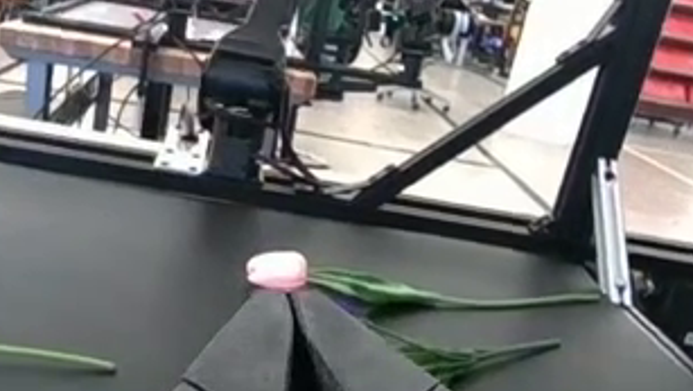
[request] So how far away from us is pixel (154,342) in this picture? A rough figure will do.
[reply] 18 in
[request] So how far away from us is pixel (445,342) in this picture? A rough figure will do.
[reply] 22 in
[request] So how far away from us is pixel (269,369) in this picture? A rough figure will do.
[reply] 3 in
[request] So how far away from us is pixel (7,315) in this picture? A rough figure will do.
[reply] 18 in
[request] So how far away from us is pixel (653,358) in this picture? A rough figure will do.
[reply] 24 in
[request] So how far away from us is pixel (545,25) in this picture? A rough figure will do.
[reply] 185 in
